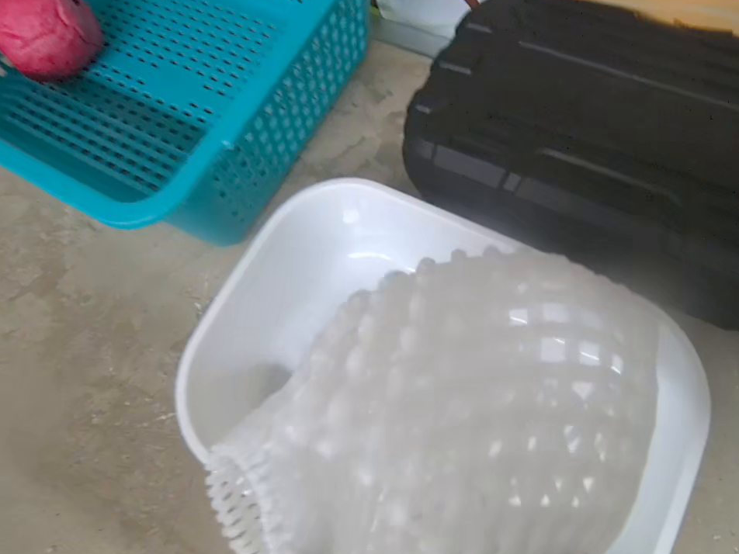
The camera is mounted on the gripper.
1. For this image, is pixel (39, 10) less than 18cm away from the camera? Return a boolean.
False
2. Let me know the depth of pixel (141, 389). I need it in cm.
Roughly 36.1cm.
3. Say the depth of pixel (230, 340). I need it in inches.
Roughly 12.0in.
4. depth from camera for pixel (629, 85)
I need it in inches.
Roughly 11.1in.
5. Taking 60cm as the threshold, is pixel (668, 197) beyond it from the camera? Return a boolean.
False
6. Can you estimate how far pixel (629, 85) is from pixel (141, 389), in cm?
Roughly 34.8cm.
